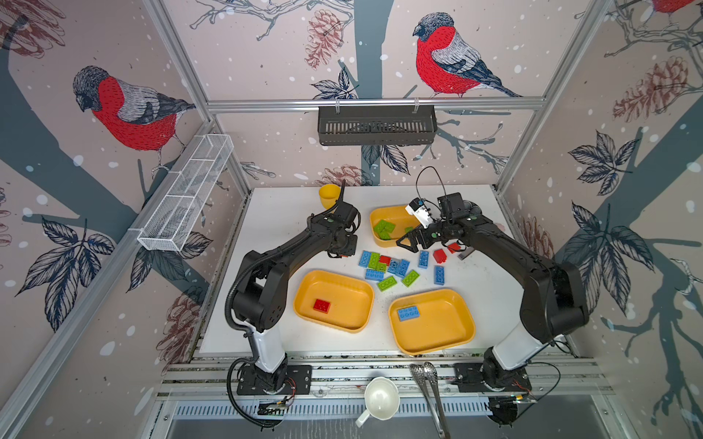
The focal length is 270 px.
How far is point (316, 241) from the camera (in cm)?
61.0
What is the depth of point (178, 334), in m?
0.818
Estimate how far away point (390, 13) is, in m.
0.792
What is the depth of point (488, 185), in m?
1.271
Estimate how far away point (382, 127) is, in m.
1.096
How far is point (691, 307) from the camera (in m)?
0.534
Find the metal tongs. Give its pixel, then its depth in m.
(426, 374), 0.704 m
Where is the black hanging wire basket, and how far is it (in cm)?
(344, 126), 110.3 cm
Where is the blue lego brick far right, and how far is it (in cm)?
(439, 270), 95.6 cm
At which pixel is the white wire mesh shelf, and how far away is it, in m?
(166, 228), 0.712 m
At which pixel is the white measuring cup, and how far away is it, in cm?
(382, 398), 70.8 cm
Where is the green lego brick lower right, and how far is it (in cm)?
(411, 276), 95.0 cm
